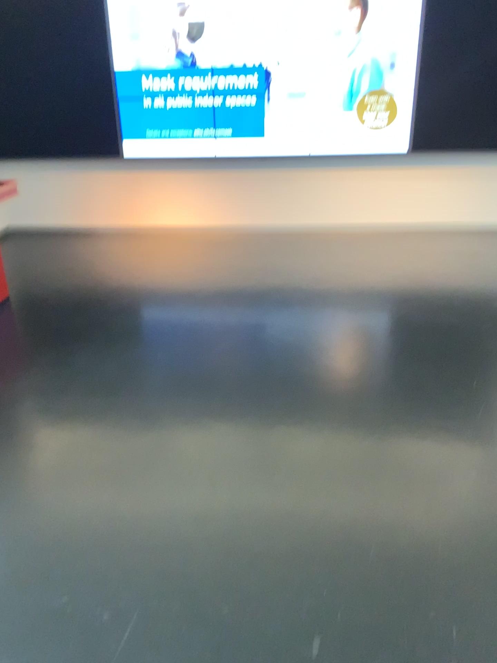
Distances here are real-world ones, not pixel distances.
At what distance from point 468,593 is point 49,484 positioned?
1730 millimetres

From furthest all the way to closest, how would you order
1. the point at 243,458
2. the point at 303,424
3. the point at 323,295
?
the point at 323,295 → the point at 303,424 → the point at 243,458

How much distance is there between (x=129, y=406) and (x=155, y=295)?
173 cm

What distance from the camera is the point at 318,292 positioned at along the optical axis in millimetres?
4617

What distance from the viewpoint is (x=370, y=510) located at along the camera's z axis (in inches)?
88.4

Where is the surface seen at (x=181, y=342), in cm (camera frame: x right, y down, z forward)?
(-44, 12, 369)

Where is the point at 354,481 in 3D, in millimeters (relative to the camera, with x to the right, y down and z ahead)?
(468, 687, 2404)

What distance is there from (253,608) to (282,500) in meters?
0.53

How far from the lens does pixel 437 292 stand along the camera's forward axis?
449 cm

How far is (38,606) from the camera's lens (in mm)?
1868

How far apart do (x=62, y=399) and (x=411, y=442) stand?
187 centimetres

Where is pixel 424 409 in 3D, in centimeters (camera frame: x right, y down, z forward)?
(94, 45, 293)

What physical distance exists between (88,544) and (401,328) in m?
2.54

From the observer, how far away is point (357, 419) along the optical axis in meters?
2.84

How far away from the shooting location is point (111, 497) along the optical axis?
7.68ft

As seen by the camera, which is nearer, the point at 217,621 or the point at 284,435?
the point at 217,621

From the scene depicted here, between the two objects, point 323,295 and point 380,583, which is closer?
point 380,583

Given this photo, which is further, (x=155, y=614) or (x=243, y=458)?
(x=243, y=458)

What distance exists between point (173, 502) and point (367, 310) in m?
2.38

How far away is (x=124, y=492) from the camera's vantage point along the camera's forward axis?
2.37m

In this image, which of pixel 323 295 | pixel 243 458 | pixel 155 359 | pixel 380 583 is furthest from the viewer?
pixel 323 295

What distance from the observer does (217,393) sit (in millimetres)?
3098

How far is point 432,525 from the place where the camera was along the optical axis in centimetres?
217
